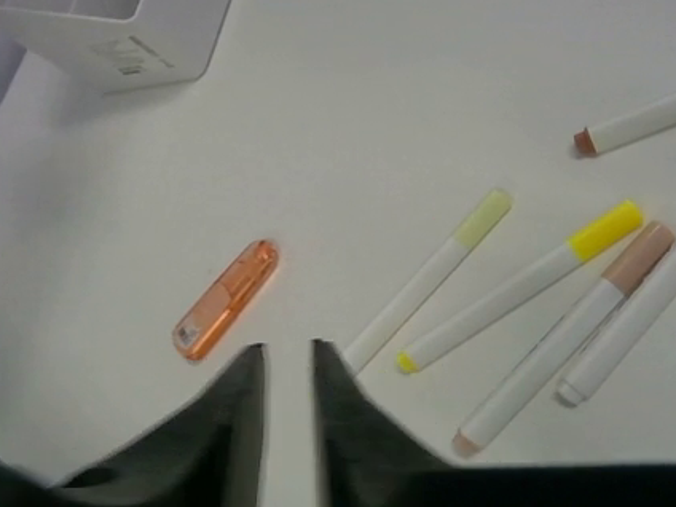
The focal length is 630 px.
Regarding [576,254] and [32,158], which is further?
[32,158]

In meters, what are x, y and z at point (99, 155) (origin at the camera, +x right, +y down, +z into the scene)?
(-0.198, -0.081, 0.517)

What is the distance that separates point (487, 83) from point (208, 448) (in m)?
0.29

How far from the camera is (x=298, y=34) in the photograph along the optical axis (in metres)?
0.43

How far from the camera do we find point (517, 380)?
26.1cm

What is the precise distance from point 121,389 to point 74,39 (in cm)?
25.6

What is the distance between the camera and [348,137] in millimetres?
371

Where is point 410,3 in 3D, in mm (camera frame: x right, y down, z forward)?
(43, -149, 382)

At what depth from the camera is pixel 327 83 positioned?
15.61 inches

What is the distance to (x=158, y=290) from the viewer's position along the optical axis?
41.6cm

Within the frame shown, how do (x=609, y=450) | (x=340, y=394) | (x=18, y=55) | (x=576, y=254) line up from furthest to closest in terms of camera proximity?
(x=18, y=55), (x=576, y=254), (x=609, y=450), (x=340, y=394)

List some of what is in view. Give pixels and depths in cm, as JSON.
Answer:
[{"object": "yellow-capped pen", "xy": [522, 284], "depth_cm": 27.5}, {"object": "white pen", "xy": [665, 273], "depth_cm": 24.4}, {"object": "yellow-green capped pen", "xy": [428, 279], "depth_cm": 30.3}, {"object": "orange marker", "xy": [227, 298], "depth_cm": 36.3}, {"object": "brown-capped pen", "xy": [565, 340], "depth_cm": 25.5}]

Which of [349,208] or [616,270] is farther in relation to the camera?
[349,208]

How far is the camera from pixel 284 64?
1.401ft

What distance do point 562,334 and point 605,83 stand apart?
0.12m

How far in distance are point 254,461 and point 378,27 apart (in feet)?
1.09

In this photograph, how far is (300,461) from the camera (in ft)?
1.02

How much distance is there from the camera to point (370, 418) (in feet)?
0.32
